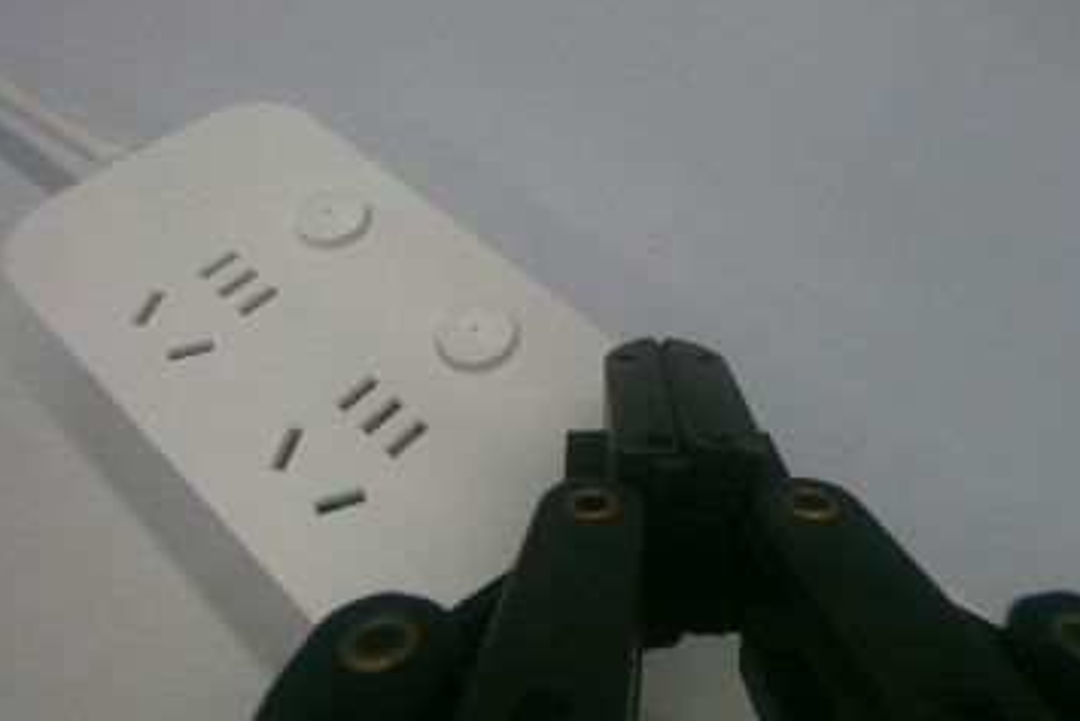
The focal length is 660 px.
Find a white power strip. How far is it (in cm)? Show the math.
Pixel: (351, 372)
Edges: (181, 469), (455, 223)
Apparent size = sqrt((455 - 181)^2 + (469 - 223)^2) = 368 px
True size ≈ 6.6 cm
Depth = focal length * true size / apparent size = 660 * 6.6 / 368 = 11.8 cm
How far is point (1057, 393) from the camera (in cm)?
15.8
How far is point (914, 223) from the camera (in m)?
0.18
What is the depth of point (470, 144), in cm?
19.2
